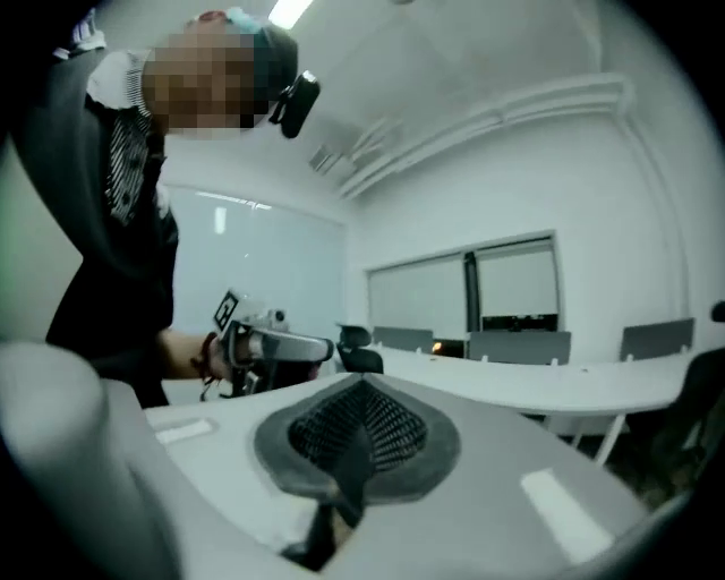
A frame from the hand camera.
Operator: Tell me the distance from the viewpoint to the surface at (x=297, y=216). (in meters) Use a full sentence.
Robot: In camera coordinates, the surface at (x=297, y=216) has a depth of 1.9 metres.
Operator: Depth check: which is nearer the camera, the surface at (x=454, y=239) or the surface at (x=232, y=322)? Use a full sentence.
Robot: Between the surface at (x=454, y=239) and the surface at (x=232, y=322), the one that comes first in depth is the surface at (x=232, y=322).
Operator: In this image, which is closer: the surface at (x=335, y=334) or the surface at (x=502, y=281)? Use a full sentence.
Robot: When the surface at (x=335, y=334) and the surface at (x=502, y=281) are compared by distance to the camera, the closer is the surface at (x=502, y=281).
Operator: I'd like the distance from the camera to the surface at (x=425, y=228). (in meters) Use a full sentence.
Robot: From the lens, the surface at (x=425, y=228) is about 1.8 metres away.
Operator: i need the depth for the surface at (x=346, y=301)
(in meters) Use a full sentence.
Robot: Looking through the camera, the surface at (x=346, y=301) is about 2.3 metres away.
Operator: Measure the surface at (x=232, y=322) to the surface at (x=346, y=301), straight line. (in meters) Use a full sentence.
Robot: The distance from the surface at (x=232, y=322) to the surface at (x=346, y=301) is 2.1 metres.
